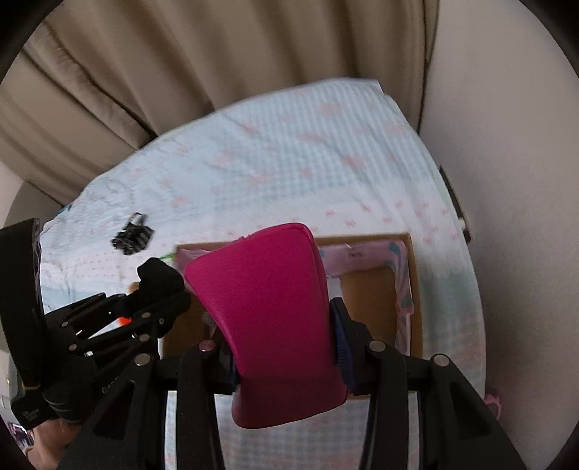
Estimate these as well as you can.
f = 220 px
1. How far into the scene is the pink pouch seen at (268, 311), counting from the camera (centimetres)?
8 centimetres
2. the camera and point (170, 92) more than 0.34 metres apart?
yes
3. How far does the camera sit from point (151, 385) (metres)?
0.05 metres
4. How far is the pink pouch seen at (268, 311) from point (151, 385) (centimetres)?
5 centimetres
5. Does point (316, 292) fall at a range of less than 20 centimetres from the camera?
yes
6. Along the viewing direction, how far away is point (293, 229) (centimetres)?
9 centimetres
